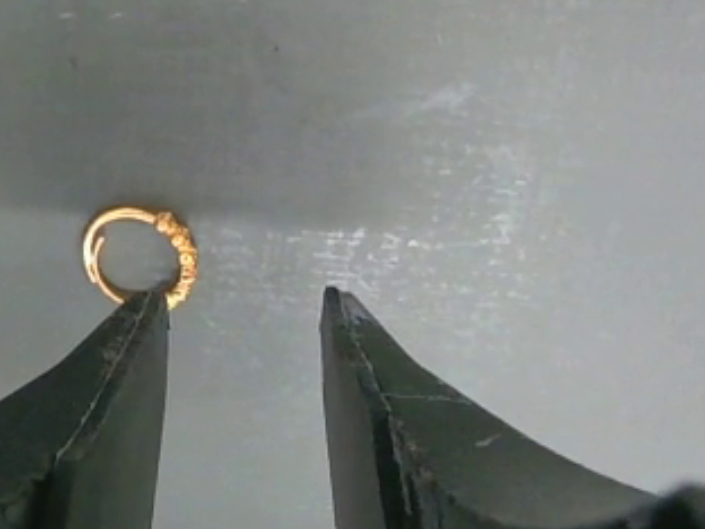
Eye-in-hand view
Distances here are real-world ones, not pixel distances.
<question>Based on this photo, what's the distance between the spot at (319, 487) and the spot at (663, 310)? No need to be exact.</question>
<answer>~8cm</answer>
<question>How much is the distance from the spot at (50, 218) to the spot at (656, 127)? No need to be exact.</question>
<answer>~11cm</answer>
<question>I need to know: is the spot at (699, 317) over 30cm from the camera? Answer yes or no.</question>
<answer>no</answer>
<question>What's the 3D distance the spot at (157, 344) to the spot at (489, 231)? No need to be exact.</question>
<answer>~7cm</answer>
